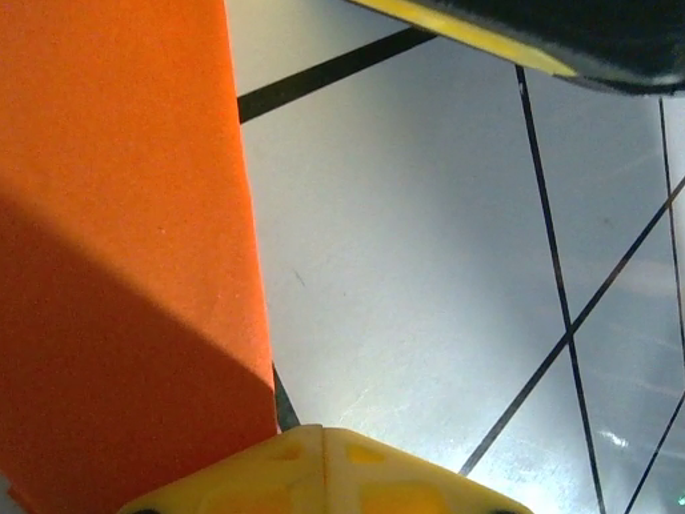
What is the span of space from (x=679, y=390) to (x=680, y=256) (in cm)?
6.5

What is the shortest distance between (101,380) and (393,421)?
0.213 feet

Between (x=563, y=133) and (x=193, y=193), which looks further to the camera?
(x=563, y=133)

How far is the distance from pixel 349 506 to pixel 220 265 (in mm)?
38

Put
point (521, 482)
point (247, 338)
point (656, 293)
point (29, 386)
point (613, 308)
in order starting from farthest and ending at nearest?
point (656, 293)
point (613, 308)
point (521, 482)
point (247, 338)
point (29, 386)

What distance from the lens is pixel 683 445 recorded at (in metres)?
0.267

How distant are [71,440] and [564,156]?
0.481 ft

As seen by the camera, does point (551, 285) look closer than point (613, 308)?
Yes

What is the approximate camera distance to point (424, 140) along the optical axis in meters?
0.114

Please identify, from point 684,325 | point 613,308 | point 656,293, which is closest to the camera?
point 613,308

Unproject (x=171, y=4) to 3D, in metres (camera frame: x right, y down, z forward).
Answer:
(-0.024, -0.035, 0.072)

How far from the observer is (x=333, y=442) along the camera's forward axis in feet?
0.273

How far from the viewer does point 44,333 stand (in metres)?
0.063

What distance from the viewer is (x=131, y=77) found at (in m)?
0.069

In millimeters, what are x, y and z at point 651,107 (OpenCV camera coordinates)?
(116, -57, 206)

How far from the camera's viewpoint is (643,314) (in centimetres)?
21.4

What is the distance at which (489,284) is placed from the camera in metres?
0.135

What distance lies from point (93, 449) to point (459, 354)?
0.086 metres

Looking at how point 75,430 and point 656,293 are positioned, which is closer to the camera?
point 75,430

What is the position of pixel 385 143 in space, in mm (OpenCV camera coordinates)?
(8, -23, 106)

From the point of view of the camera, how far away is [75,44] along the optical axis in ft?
0.211

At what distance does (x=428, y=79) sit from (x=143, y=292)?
0.076 meters

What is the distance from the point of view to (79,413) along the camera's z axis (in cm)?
6.6
